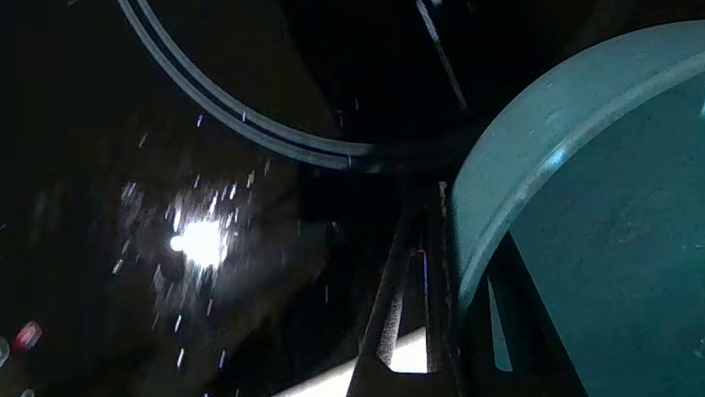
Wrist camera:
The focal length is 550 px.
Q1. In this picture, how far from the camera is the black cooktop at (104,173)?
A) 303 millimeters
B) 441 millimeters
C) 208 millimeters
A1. C

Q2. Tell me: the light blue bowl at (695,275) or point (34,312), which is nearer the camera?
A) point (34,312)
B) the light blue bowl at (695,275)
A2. B

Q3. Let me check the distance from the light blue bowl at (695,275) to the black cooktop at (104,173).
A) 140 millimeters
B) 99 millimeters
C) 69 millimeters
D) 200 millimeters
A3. D

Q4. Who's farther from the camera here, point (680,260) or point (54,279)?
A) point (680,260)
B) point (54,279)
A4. B

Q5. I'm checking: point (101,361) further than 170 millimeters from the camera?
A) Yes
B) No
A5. A

